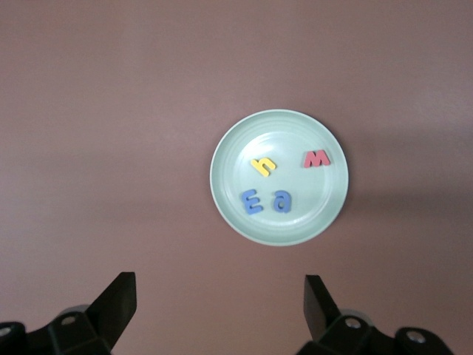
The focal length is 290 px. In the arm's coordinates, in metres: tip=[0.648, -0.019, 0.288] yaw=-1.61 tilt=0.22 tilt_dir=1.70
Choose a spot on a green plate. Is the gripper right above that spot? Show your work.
Green plate: at (325, 215)
Where the gripper would land: (272, 197)
Offset right in the image ≈ 0.078 m
Offset up in the image ≈ -0.023 m
Image right, in the arm's axes = (cos(yaw), sin(yaw)) = (cos(-1.61), sin(-1.61)) = (-0.039, -0.999)
Image up, in the arm's axes = (-sin(yaw), cos(yaw)) = (0.999, -0.039)
Move = offset right * image right + offset up * image up = 0.078 * (-0.039, -0.999) + (-0.023) * (0.999, -0.039) = (-0.026, -0.077) m
New position = tip + move = (0.648, -0.019) + (-0.026, -0.077) = (0.622, -0.096) m
Length of the move = sqrt((-0.026)^2 + (-0.077)^2) = 0.081 m
Lined up (within 0.02 m)? 0.081 >= 0.02, so no
